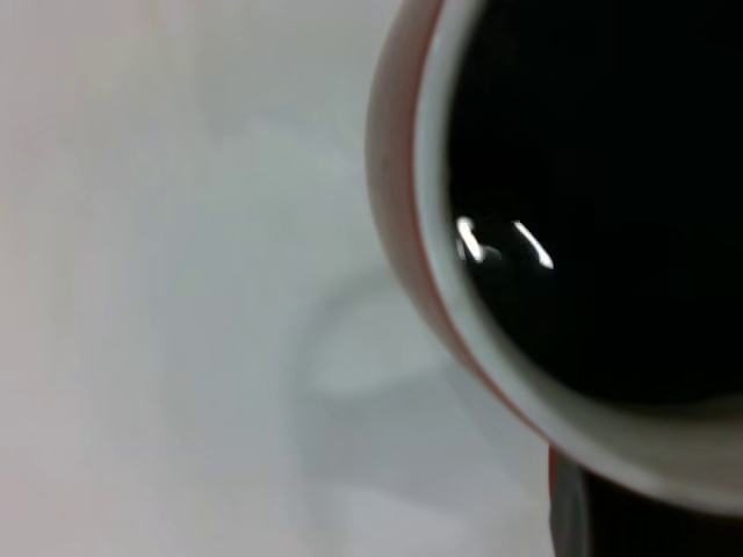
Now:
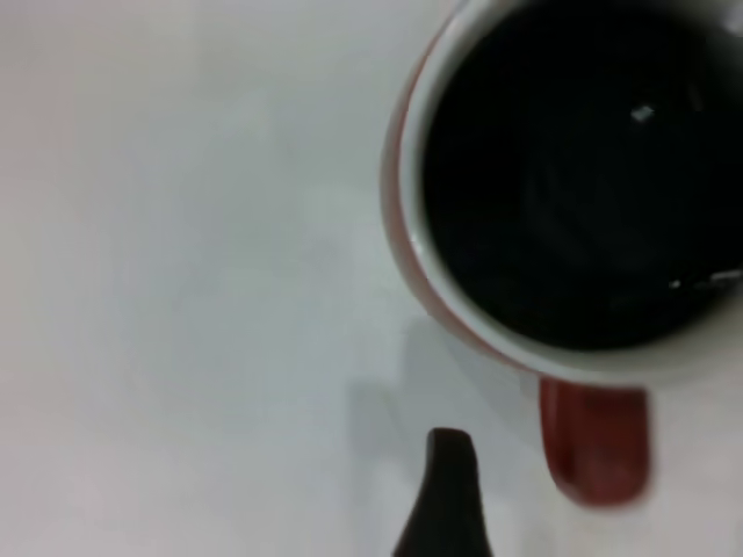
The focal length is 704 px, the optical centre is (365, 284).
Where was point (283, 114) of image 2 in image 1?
out of view
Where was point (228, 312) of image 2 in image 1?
out of view
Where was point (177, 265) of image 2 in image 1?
out of view
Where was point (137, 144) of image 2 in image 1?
out of view
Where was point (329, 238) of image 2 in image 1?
out of view
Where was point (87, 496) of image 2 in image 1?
out of view
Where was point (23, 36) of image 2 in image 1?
out of view
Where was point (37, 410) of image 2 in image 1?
out of view
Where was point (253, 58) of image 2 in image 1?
out of view
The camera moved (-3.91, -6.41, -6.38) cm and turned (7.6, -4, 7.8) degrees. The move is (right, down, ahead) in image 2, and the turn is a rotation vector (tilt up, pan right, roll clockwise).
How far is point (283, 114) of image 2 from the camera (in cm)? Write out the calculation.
In image 1: out of view, so can't triangulate
Depth by eye ~ 24.2 cm
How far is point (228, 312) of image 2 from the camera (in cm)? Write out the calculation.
In image 1: out of view, so can't triangulate
Depth by eye ~ 25.3 cm
